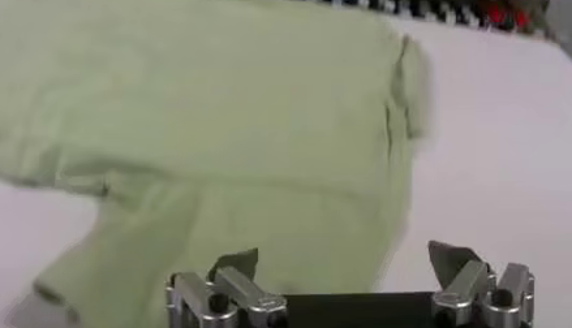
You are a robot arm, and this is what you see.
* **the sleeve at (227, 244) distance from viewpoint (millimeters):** 269
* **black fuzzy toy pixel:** No black fuzzy toy in this image.
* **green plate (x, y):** Not in this picture.
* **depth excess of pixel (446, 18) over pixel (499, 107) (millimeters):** 871
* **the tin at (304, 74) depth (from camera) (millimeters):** No tin in this image.
